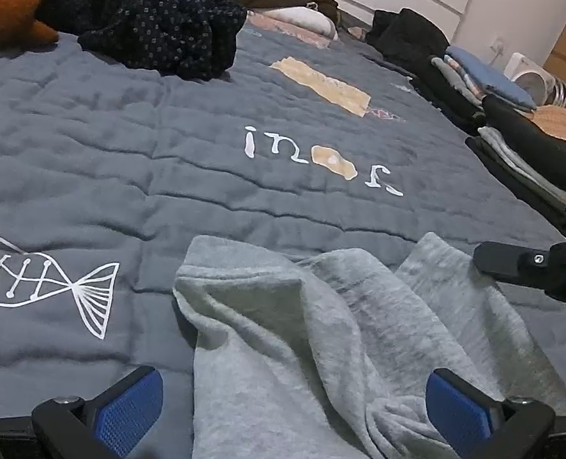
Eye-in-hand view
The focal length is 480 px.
**Need the farther of the point at (163, 197) and the point at (301, 371) from the camera.**
the point at (163, 197)

**Checking: how far is the point at (382, 224) from the point at (134, 53) in mm?**
356 millimetres

**Estimate depth: the point at (382, 224). I need it in mm.**
450 millimetres

**Report the depth value at the point at (231, 437). I need it in mm.**
175 millimetres

**Can you estimate how far the point at (156, 330) is from the point at (231, 437) in mm?**
80 millimetres

**ok so the point at (134, 53) and the point at (322, 32), which one is further away from the camera in this shot**
the point at (322, 32)

**Distance of the point at (156, 330) from the lens in mm?**
234 millimetres

